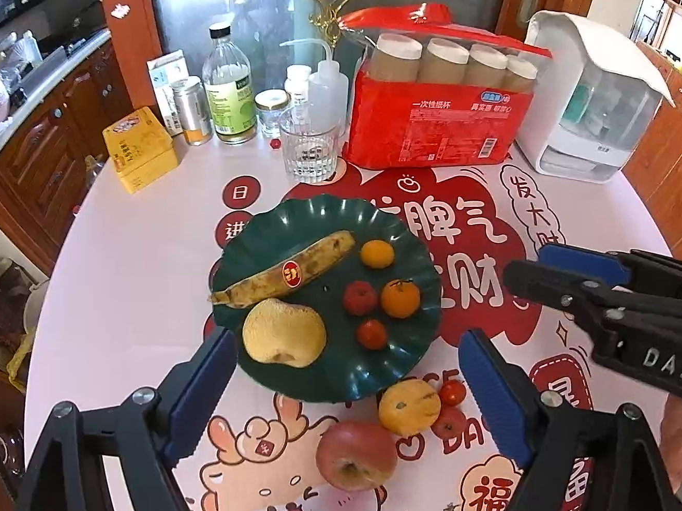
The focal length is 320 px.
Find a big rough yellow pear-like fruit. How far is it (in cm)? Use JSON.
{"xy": [283, 331], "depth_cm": 24.8}
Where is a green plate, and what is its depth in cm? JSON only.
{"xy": [387, 227], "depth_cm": 37.4}
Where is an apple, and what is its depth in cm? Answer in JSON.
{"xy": [356, 454], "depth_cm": 20.4}
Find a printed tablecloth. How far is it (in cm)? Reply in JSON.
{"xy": [138, 258], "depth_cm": 35.3}
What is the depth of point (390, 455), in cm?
21.3
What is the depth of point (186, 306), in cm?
32.4
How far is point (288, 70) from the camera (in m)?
0.449
